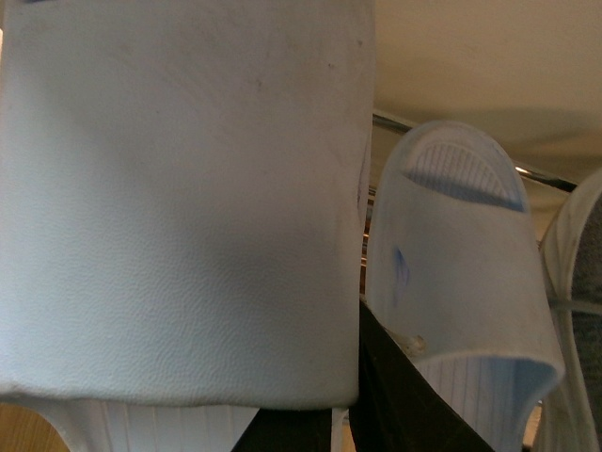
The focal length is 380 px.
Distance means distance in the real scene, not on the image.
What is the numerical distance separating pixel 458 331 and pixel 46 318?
0.466ft

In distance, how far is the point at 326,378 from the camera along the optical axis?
2.61 inches

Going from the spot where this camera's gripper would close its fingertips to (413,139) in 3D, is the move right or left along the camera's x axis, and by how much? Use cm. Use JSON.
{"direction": "right", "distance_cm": 5.0}

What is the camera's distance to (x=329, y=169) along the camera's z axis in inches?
2.70

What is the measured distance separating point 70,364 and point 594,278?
24.3 cm

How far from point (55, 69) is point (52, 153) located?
1.6 centimetres

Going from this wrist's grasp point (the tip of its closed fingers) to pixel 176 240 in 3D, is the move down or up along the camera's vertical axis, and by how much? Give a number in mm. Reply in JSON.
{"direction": "up", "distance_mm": 20}

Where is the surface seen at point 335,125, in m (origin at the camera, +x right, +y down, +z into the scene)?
(0.007, -0.020, 0.071)

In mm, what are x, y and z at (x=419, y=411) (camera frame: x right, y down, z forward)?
(19, 30, 61)

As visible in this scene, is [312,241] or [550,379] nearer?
[312,241]

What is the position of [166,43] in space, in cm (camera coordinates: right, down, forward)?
(-2.3, -3.2, 6.4)

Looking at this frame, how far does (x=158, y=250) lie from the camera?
59 millimetres

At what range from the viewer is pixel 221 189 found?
0.061 meters

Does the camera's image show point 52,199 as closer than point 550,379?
Yes

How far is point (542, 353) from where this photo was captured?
15.2cm

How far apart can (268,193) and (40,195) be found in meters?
0.037

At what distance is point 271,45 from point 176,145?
0.98 inches

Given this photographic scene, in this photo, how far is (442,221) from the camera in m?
0.171

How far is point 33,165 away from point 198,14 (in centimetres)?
3.8

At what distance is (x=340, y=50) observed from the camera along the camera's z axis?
2.92 inches

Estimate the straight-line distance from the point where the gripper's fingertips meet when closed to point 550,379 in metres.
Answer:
0.132

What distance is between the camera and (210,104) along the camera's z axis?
0.063 meters

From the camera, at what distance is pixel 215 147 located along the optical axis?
0.062m

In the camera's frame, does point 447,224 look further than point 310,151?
Yes

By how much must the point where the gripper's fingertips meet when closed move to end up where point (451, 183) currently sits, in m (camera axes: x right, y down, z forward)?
(0.070, -0.046, 0.094)
